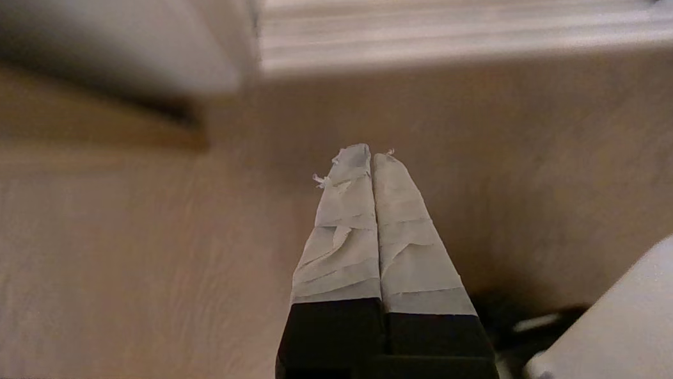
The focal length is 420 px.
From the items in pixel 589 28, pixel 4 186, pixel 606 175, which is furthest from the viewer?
pixel 606 175

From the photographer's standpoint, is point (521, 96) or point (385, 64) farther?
point (521, 96)

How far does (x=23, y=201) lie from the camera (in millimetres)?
766

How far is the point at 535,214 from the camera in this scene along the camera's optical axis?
0.87 metres

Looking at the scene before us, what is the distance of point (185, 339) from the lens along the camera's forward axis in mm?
807

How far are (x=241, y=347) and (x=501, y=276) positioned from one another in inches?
21.45

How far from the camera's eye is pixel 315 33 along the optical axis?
740 millimetres

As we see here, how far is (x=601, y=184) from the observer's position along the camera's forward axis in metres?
0.88

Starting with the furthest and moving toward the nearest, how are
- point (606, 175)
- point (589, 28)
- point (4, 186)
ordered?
point (606, 175) → point (589, 28) → point (4, 186)

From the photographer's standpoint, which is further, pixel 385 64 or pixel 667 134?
pixel 667 134

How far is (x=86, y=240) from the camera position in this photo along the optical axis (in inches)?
30.74

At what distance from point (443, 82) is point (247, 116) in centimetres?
39.8

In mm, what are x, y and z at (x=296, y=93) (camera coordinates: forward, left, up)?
(809, 79, 188)

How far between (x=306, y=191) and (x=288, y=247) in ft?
0.38

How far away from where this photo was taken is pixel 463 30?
0.77m

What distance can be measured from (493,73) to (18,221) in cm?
97.4

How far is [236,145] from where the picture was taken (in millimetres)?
801

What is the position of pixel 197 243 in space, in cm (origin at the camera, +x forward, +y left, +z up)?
(80.1, 26.9, -10.5)

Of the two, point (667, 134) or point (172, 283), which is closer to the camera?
point (172, 283)

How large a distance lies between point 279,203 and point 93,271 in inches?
14.92

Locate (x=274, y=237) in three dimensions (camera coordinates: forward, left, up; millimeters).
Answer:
(815, 123, -95)

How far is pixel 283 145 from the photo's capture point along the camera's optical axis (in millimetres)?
811

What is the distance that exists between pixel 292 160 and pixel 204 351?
1.356ft
